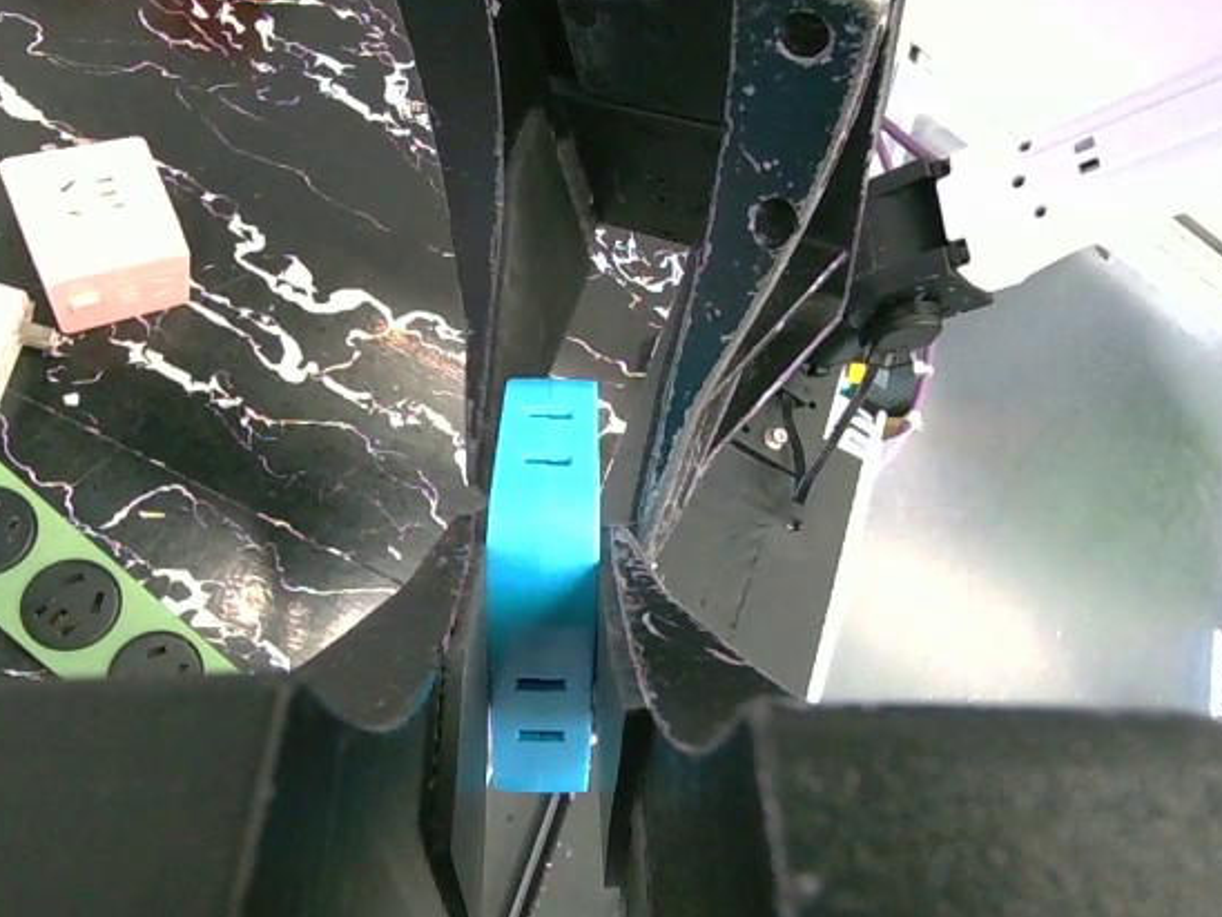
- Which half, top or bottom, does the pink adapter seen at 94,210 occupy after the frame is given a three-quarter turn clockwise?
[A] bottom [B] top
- A
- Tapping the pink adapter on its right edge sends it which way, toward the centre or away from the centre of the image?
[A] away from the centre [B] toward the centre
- A
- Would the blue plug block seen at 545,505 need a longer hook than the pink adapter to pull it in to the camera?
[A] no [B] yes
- A
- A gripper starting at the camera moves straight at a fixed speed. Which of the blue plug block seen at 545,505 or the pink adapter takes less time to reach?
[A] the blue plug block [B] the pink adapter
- A
